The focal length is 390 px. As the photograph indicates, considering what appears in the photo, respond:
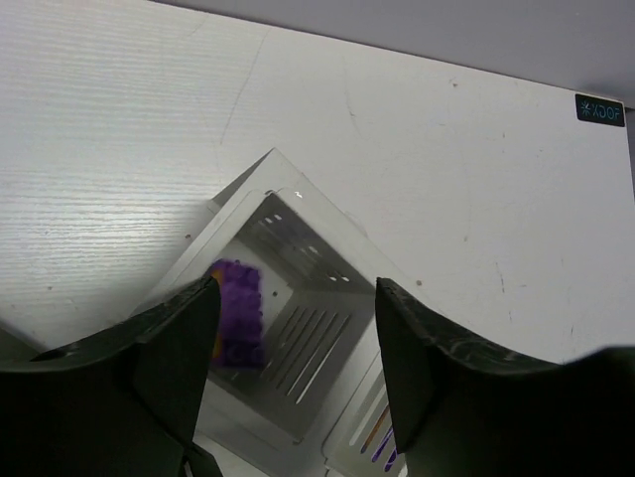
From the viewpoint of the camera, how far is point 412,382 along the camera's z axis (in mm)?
95

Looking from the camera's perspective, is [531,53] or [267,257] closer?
[267,257]

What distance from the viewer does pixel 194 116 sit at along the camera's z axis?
282 mm

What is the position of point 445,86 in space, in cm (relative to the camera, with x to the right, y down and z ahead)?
(13.7, -15.6, 39.0)

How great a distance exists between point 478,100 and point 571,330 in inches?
11.20

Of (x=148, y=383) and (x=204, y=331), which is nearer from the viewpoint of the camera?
(x=148, y=383)

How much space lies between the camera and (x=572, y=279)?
0.457m

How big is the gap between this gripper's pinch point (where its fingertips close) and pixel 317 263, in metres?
0.053

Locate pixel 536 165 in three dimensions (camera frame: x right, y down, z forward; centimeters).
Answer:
(25.9, -8.8, 44.3)

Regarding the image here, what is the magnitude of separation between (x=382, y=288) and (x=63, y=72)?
0.249m

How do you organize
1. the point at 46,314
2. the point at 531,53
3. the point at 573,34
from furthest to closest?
the point at 531,53, the point at 573,34, the point at 46,314

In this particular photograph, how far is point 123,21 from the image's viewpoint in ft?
0.869

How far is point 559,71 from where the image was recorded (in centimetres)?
43.3

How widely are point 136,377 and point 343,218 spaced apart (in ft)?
0.387

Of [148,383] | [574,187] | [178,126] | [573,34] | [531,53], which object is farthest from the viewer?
[574,187]

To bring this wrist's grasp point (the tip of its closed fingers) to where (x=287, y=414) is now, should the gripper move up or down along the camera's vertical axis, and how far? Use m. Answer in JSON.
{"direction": "down", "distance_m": 0.062}

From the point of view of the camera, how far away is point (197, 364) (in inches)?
4.80

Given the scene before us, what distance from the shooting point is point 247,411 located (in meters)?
0.152

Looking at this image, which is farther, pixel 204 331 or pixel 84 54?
pixel 84 54

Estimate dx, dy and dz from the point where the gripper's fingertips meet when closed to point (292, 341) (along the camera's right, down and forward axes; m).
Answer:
(-0.005, 0.041, 0.080)

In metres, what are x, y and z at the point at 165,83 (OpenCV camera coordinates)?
(-0.103, -0.112, 0.274)

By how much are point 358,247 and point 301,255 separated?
4.0 cm

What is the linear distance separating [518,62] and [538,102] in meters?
0.074

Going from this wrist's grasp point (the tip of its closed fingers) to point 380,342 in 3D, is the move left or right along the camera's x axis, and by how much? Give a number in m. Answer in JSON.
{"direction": "right", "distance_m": 0.030}

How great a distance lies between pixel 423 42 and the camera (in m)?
0.357

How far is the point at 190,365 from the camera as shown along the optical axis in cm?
11.5

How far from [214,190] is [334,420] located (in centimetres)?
18.2
